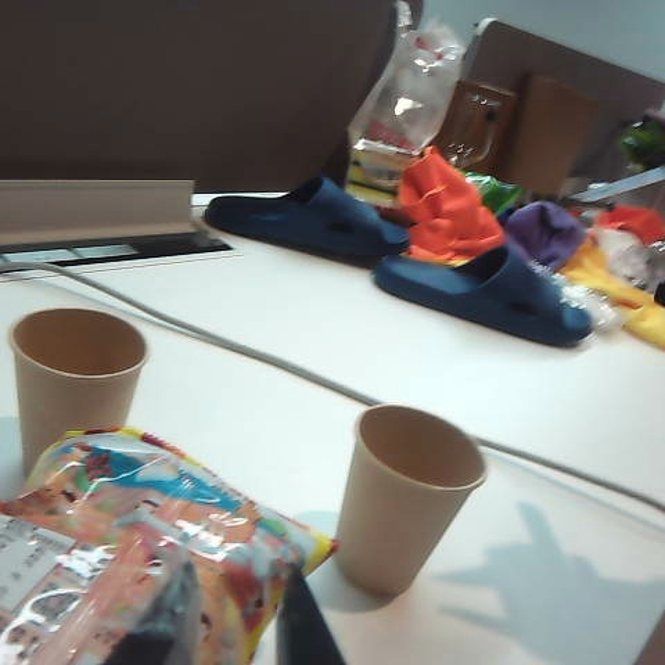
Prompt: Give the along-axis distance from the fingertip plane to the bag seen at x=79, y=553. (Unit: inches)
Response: 3.4

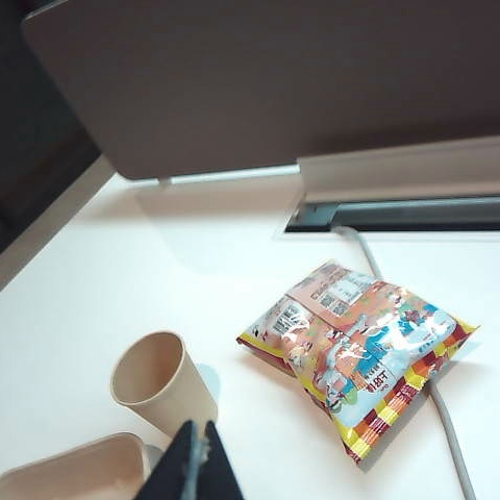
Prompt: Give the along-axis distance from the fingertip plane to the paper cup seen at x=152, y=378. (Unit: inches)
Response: 10.2

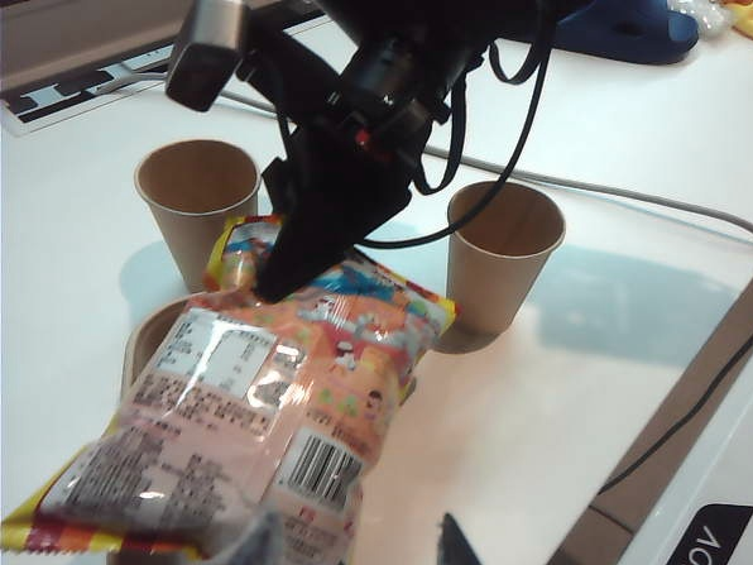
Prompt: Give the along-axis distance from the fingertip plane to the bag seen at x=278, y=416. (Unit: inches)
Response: 4.5

